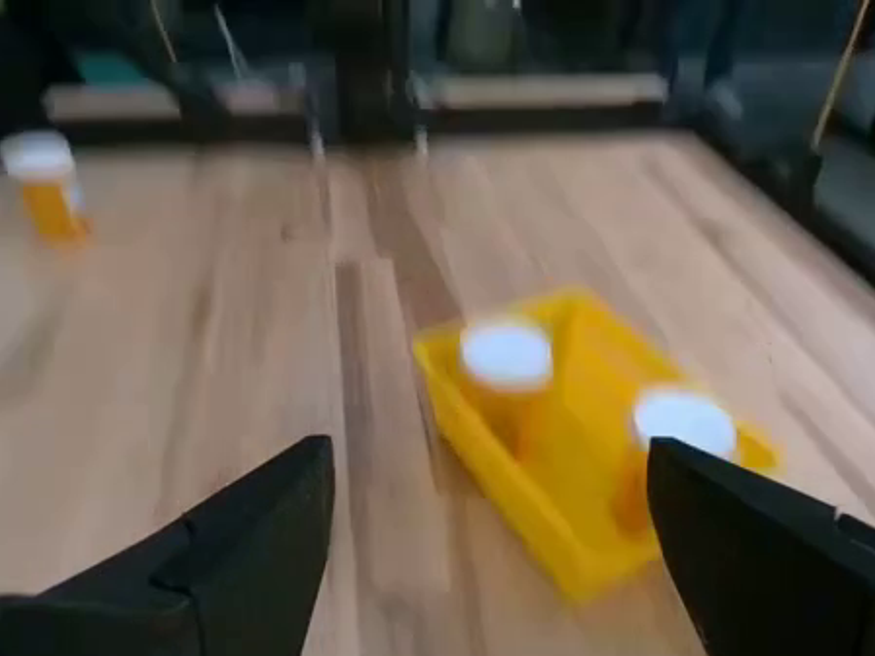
Between the white cap @ (677, 415) and the yellow basket @ (612, 351), the closer to the fingers is the white cap.
